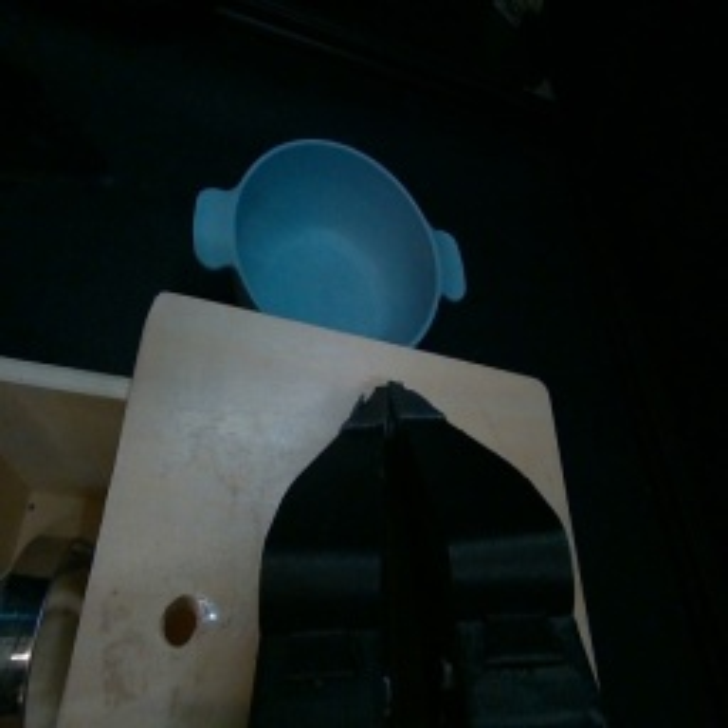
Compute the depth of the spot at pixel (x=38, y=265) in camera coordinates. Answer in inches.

9.3 in

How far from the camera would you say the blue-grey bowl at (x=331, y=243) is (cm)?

29.4 cm

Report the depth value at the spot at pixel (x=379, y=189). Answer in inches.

11.2 in

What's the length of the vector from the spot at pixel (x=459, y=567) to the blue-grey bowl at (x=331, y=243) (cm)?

24.0 cm

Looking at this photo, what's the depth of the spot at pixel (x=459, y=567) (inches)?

2.8 in

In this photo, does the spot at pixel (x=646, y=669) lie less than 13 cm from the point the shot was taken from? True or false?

false

